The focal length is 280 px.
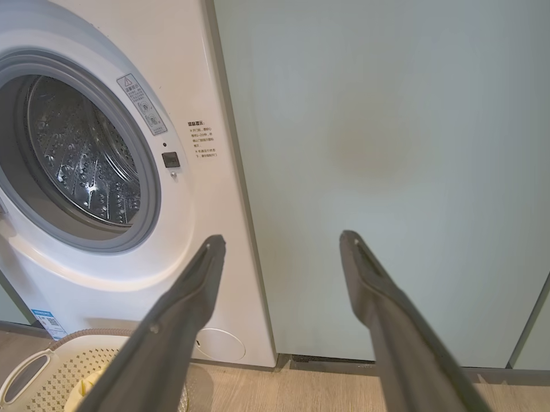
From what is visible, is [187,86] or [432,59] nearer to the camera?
[432,59]

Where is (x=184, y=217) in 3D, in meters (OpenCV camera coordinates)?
(-0.143, 0.019, 0.447)

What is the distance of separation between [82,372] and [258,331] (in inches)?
15.72

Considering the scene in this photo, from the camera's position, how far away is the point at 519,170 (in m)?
0.306

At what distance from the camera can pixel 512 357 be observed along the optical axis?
44.6 cm

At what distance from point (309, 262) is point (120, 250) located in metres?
0.350

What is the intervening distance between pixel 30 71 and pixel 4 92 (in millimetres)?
90

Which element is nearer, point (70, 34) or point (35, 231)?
point (70, 34)

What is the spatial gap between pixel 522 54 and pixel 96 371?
2.879ft

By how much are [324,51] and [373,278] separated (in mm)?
277

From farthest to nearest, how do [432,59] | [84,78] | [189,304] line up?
[84,78]
[432,59]
[189,304]

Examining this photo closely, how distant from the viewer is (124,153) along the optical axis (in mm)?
477

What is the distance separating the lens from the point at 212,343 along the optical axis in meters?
0.573

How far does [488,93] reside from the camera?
27.7 centimetres

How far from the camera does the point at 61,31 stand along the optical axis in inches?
13.46

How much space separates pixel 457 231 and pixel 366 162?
15.7 centimetres

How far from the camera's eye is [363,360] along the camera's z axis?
1.803 ft

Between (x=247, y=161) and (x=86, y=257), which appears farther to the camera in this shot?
(x=86, y=257)

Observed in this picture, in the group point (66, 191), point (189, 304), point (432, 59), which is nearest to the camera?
point (189, 304)

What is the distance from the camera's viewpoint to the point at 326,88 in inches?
12.01

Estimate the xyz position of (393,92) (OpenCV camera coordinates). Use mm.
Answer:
(128, -122, 295)

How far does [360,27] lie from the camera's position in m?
0.273

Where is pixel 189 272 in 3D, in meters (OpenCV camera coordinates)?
(-0.026, 0.021, 0.087)
